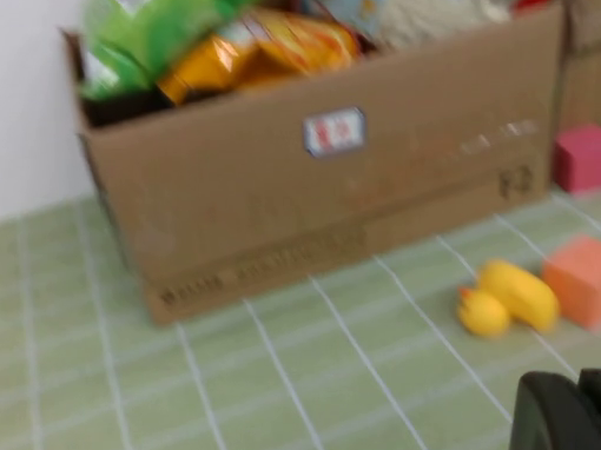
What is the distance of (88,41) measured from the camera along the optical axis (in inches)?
17.09

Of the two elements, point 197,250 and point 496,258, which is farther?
point 496,258

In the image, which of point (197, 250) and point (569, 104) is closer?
point (197, 250)

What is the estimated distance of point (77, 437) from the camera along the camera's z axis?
0.41m

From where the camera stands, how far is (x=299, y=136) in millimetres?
431

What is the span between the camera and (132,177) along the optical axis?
0.41 m

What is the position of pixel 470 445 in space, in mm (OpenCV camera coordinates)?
(88, 114, 368)

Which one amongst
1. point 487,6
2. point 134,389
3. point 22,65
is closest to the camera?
point 134,389

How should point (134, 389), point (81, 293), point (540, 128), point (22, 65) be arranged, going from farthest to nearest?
point (22, 65) > point (81, 293) > point (540, 128) > point (134, 389)

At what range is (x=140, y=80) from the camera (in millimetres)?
435

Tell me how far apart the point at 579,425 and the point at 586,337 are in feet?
1.16

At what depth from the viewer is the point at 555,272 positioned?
420 mm

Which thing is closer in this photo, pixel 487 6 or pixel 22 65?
pixel 487 6

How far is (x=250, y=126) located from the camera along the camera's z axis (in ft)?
1.37

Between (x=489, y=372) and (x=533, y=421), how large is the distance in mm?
321

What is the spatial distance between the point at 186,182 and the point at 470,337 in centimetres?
19.5

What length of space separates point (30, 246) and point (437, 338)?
0.35 meters

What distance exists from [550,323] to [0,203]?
1.533ft

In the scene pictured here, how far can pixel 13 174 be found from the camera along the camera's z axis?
0.62 meters

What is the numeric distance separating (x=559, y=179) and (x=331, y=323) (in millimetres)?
215

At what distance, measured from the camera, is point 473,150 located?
486 mm

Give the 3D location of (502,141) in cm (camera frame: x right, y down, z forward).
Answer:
(13.8, -5.7, 49.1)

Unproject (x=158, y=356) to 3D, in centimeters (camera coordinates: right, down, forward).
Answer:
(-9.2, 8.5, 45.8)
